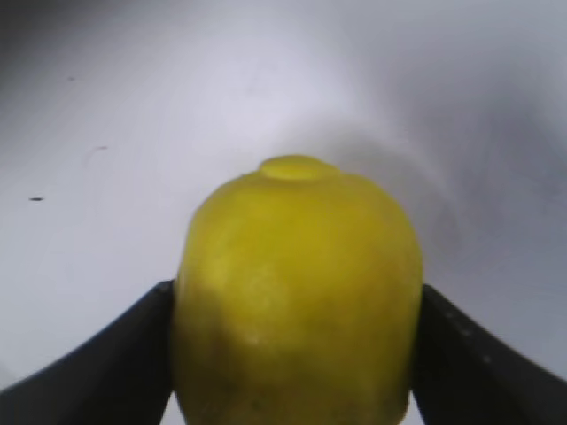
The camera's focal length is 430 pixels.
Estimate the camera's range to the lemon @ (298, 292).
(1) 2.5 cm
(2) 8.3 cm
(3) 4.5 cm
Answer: (2) 8.3 cm
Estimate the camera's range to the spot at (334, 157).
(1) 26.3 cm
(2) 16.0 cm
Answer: (2) 16.0 cm
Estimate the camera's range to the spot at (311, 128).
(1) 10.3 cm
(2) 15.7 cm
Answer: (2) 15.7 cm
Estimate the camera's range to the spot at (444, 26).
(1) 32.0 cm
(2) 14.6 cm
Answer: (2) 14.6 cm
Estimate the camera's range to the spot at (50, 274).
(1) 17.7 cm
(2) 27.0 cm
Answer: (1) 17.7 cm
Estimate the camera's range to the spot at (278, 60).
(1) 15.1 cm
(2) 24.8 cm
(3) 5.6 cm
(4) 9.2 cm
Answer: (1) 15.1 cm
